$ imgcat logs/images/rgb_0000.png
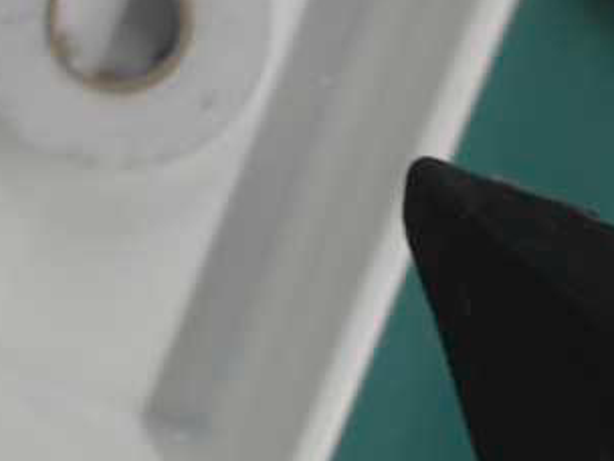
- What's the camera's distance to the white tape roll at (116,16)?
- About 32.4 cm.
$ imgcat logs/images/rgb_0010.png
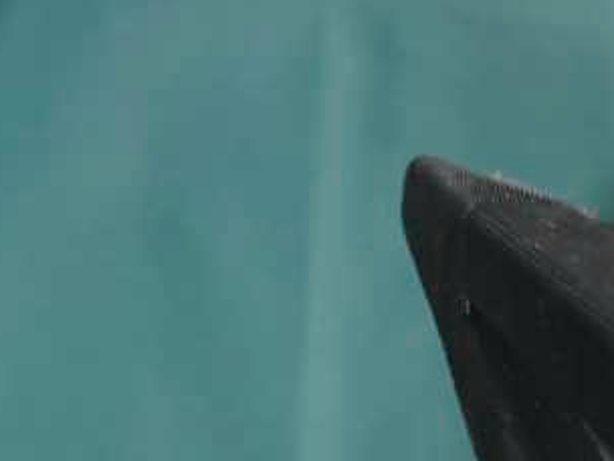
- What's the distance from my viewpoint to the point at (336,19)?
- About 36.4 cm.
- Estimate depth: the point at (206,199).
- About 36.1 cm.
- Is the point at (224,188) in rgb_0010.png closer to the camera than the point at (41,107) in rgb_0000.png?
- No.
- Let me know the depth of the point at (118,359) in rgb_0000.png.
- About 34.7 cm.
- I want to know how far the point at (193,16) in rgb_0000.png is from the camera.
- About 31.3 cm.
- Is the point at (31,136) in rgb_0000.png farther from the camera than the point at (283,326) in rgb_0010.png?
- No.
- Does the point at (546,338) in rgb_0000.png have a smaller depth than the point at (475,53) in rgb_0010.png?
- Yes.
